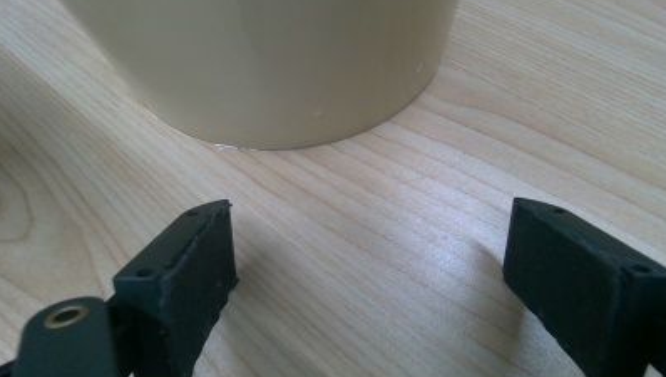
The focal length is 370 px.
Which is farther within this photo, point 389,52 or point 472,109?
point 472,109

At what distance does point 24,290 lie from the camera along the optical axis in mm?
101

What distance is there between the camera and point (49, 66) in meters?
0.14

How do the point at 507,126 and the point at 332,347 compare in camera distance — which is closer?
the point at 332,347

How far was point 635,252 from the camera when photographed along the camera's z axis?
62 mm

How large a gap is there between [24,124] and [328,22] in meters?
0.12

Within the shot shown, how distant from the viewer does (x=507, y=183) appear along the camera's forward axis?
0.12 metres

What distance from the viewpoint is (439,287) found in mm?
99

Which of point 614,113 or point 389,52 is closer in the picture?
point 389,52

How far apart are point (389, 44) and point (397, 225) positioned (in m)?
0.05

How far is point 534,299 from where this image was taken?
0.256ft

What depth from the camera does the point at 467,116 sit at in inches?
5.07

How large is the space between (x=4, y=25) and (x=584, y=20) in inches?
9.79

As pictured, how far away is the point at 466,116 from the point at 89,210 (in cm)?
12.8

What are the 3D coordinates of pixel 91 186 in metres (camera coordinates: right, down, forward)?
(-0.078, -0.001, 0.117)

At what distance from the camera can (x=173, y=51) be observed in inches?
3.58

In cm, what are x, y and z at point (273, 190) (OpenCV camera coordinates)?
(-1.9, 0.1, 11.5)

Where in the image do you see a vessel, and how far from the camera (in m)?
[276,67], 0.093 m
